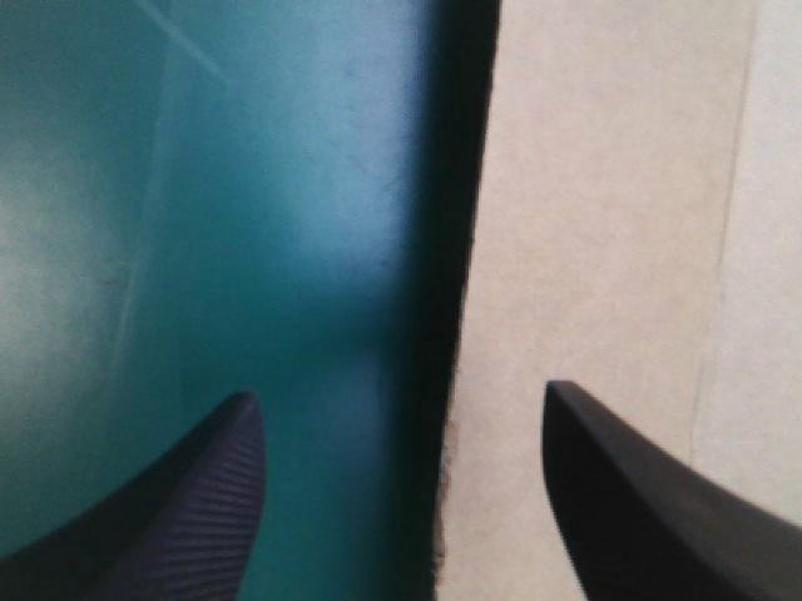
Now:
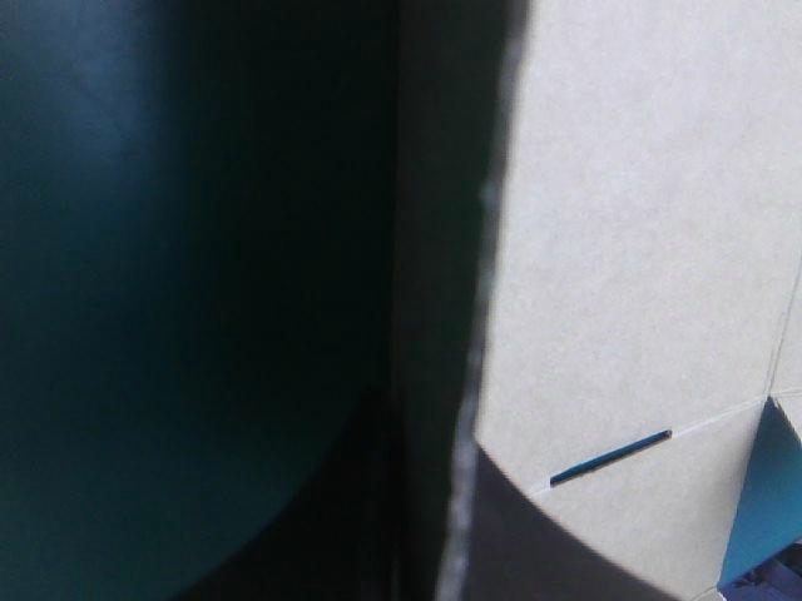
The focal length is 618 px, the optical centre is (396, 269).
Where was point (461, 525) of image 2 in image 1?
on the gripper
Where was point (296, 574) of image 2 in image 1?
on the gripper
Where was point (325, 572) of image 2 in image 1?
on the gripper
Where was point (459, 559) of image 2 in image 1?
on the gripper
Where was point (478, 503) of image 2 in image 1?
on the gripper
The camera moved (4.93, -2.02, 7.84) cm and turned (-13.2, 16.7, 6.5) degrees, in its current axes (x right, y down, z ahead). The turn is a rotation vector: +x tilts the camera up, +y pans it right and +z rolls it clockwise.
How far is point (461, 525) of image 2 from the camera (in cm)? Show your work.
Match in image 1: it moves with the camera, so can't triangulate
Estimated depth ~ 7.2 cm
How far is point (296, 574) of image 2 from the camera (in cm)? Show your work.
Match in image 1: it moves with the camera, so can't triangulate
Estimated depth ~ 6.3 cm
